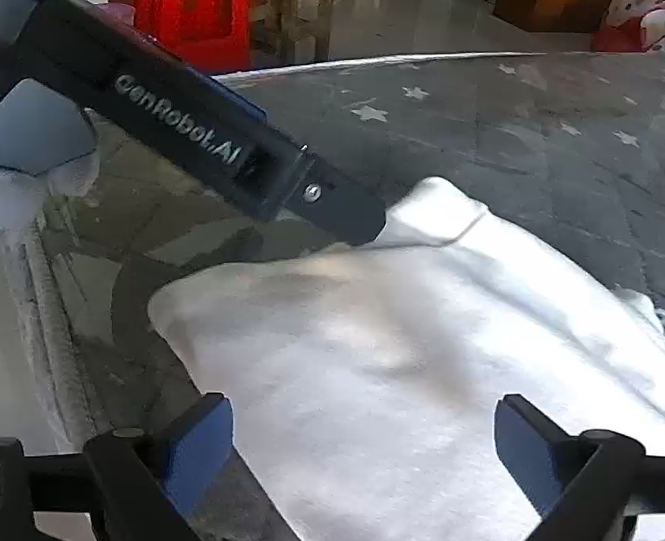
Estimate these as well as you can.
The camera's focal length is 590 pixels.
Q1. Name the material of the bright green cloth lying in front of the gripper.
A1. The cloth in front of the gripper is white, not bright green, and it looks like soft fabric.

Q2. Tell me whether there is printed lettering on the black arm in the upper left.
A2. Yes, there is.

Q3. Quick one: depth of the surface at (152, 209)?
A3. Estimated at 29.2 cm.

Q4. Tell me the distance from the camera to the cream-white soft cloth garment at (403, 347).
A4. Roughly 20.5 cm.

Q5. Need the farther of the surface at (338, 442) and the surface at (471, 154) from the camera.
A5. The surface at (471, 154) is further.

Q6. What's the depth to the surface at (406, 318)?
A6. Depth: 21.4 cm.

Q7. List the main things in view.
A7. In view are a white cloth, a dark grey surface cover with star shapes, a black gripper arm marked GenRobot.AI, two gripper fingers with blue-grey pads, and a red object in the background.

